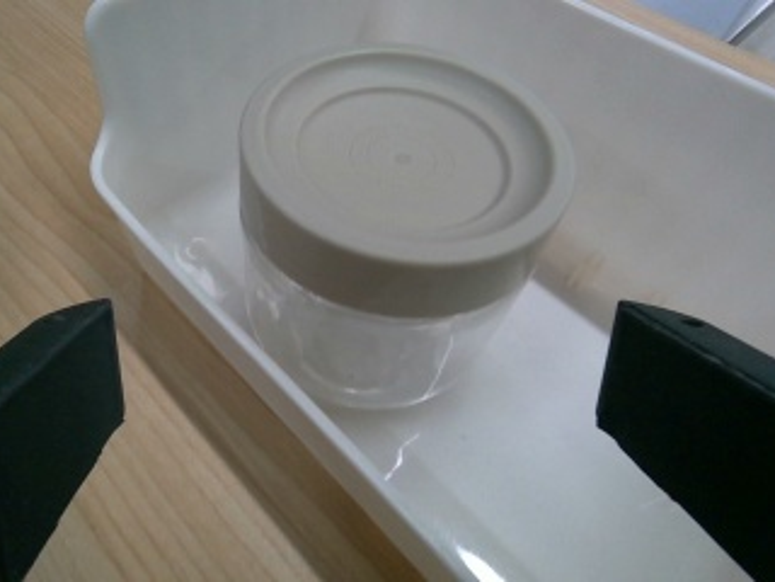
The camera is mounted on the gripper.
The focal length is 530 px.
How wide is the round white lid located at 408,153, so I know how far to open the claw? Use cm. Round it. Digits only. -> 7
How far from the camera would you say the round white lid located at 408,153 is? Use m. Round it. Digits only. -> 0.13
